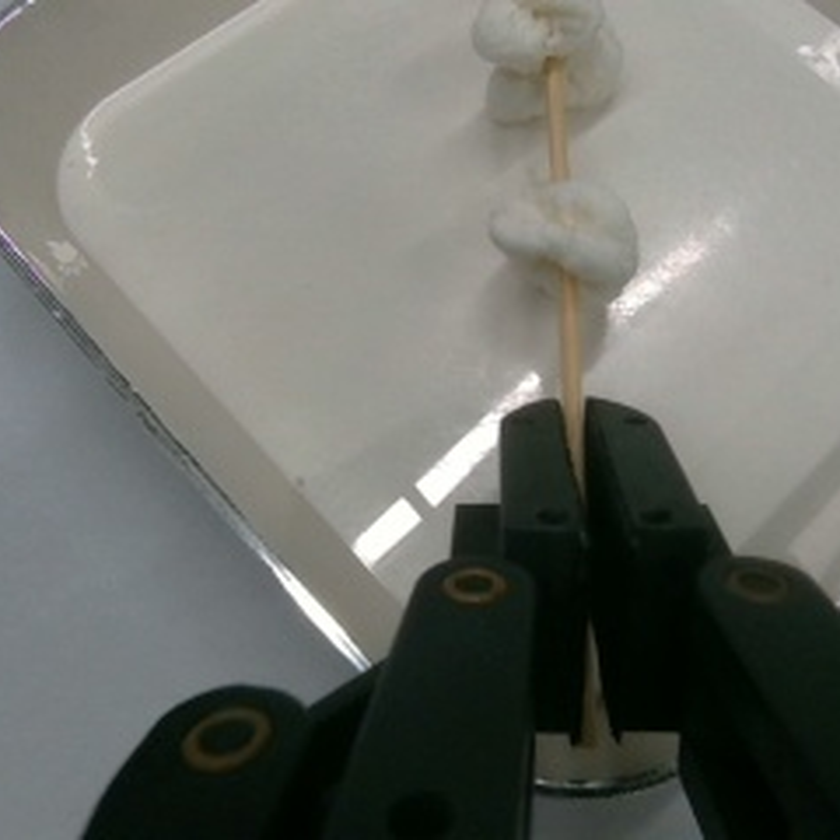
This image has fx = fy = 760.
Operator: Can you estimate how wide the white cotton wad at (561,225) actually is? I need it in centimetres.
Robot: 1.2 cm
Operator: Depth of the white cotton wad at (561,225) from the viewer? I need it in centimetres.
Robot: 9.4 cm
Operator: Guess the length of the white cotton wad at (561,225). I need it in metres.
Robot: 0.018 m
